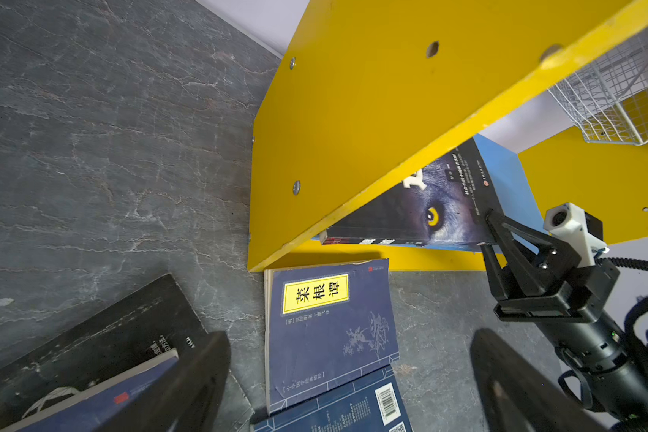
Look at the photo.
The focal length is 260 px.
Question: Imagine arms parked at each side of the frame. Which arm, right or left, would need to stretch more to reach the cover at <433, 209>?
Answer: left

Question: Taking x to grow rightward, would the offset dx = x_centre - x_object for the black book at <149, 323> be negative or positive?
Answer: positive

